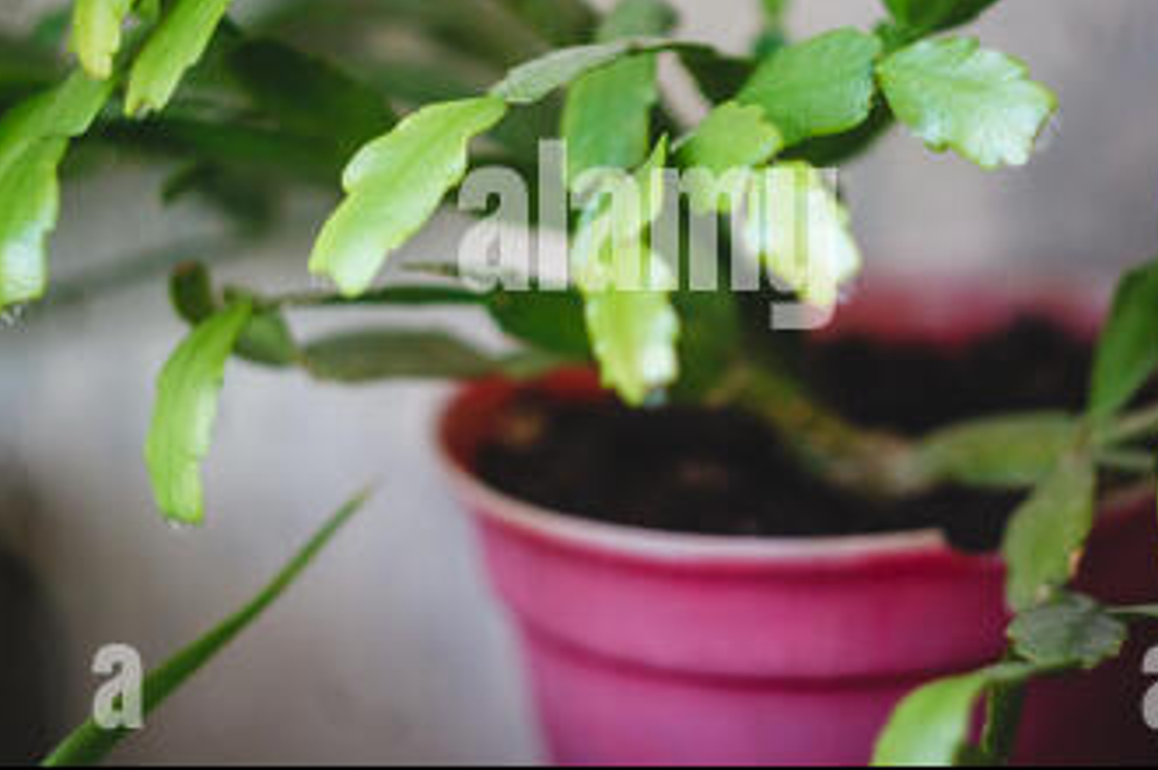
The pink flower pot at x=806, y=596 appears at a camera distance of 36 cm.
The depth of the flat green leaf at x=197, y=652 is 34 cm.
